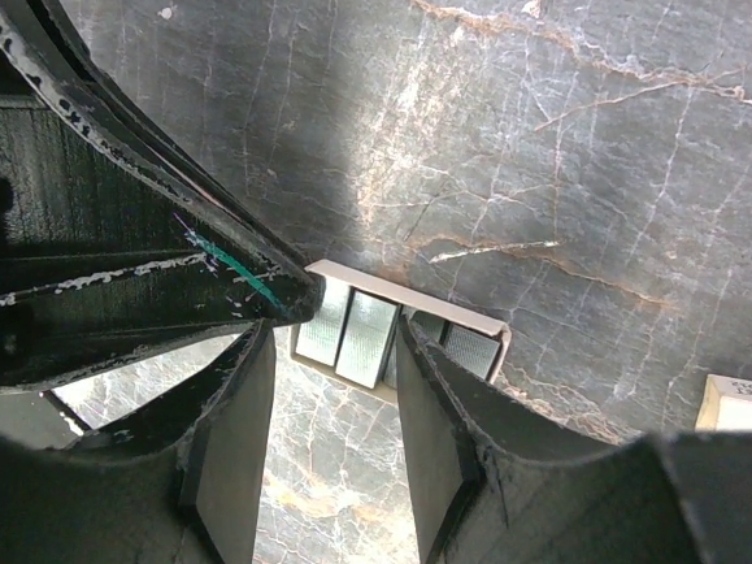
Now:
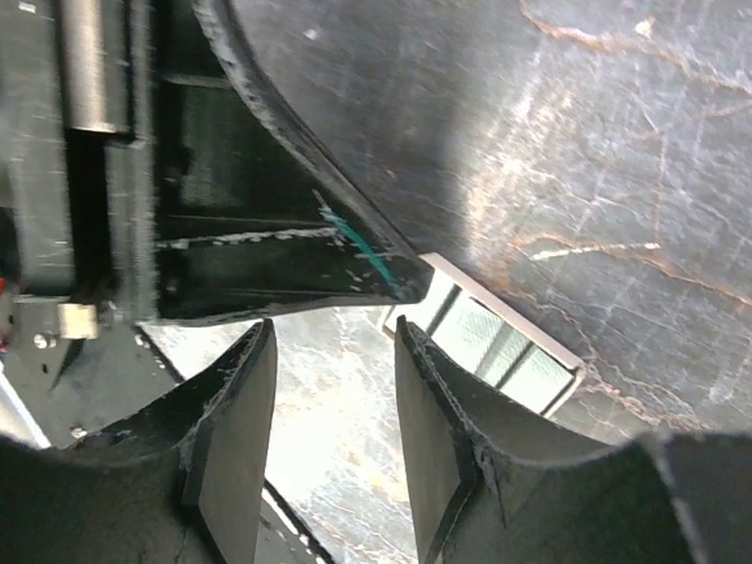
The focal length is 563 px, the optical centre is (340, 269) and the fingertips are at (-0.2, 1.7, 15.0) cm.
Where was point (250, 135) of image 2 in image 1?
[82, 158]
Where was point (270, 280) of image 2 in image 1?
[134, 320]
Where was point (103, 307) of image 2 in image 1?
out of view
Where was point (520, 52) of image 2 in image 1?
[401, 34]
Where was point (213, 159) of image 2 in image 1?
[41, 188]
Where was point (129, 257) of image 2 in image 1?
out of view
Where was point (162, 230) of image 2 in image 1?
out of view
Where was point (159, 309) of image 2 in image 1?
out of view
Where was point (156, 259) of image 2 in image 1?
out of view
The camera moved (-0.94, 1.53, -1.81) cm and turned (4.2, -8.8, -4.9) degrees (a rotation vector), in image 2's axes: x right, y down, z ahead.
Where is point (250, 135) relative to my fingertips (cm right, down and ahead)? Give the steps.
Match in image 1: (82, 158)
Lens distortion: small
Without the rotation = (82, 158) rotated by (-4.2, 8.8, 4.9) degrees = (191, 189)
Shift in x = 191 − 250 = -59 px
Pixels from centre = 191 − 340 = -149 px
Depth = (focal length × move right − pixels from centre × move ahead) / shift = (563 × (-0.94) − (-149) × (-1.81)) / (-59) = (-529.22 − 269.69) / (-59) = -798.91 / (-59) = 13.5 cm
Right of the camera = (x − centre x) × depth / focal length = (250 − 340) × 13.5 / 563 = -2.2 cm
Down from the camera = (y − centre y) × depth / focal length = (135 − 269) × 13.5 / 563 = -3.2 cm
From the fingertips = (right, down, depth) − fingertips = (-2.2, -3.2, 13.5) − (-0.2, 1.7, 15.0) = (-2.0, -4.9, -1.5) cm
Between the fingers? no
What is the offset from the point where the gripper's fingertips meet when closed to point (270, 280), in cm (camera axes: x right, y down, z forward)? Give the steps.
Match in image 1: (134, 320)
Lens distortion: small
Without the rotation = (134, 320) rotated by (-4.2, 8.8, 4.9) degrees = (221, 345)
Shift in y = 345 − 280 = 65 px
Pixels from centre = 345 − 269 = 76 px
Depth = (focal length × move down − pixels from centre × move ahead) / shift = (563 × 1.53 − 76 × (-1.81)) / 65 = (861.39 − (-137.56)) / 65 = 998.95 / 65 = 15.4 cm
Right of the camera = (x − centre x) × depth / focal length = (270 − 340) × 15.4 / 563 = -1.9 cm
Down from the camera = (y − centre y) × depth / focal length = (280 − 269) × 15.4 / 563 = 0.3 cm
From the fingertips = (right, down, depth) − fingertips = (-1.9, 0.3, 15.4) − (-0.2, 1.7, 15.0) = (-1.7, -1.4, 0.4) cm
Between the fingers? maybe
